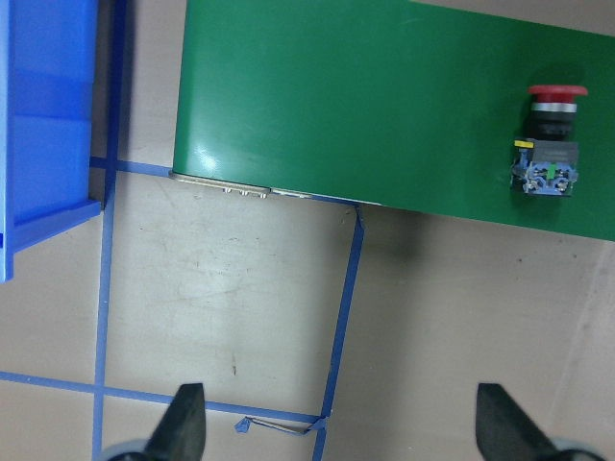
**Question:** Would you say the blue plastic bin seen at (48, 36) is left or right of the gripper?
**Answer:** left

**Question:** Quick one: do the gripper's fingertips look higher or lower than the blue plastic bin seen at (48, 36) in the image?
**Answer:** lower

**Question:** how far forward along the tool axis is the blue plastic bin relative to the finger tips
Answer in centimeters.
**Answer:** approximately 17.4 cm

